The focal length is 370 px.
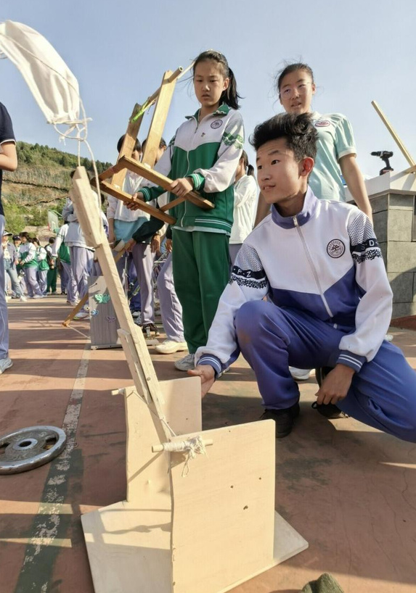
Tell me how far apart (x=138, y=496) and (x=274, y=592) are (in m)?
0.44

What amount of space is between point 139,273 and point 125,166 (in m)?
1.73

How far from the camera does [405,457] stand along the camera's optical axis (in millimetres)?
1302

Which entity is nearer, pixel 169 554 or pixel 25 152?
pixel 169 554

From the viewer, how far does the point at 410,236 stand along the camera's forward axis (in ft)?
14.5

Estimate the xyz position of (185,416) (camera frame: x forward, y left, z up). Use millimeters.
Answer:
(1149, 69, -367)

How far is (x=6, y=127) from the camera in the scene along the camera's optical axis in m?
2.19

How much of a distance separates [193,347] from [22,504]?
1.41m

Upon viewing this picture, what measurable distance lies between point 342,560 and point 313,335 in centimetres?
77

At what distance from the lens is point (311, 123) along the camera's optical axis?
149cm

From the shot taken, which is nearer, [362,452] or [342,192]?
[362,452]

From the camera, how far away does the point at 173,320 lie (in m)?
3.03

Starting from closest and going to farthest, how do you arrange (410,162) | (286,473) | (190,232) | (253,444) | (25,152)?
(253,444) → (286,473) → (190,232) → (410,162) → (25,152)

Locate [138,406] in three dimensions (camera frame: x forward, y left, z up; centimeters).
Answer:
(104, 19, -31)

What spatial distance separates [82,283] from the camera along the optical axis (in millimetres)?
5555

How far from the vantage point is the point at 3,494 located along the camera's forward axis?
3.67ft

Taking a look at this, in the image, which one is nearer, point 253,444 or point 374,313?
point 253,444

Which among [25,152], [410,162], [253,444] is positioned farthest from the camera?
[25,152]

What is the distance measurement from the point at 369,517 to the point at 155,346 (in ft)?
6.92

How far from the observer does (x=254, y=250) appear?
1591mm

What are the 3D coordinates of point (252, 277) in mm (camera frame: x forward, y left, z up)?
(1575, -188, 83)

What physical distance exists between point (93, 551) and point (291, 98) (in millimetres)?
2201

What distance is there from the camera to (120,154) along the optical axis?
6.28 ft
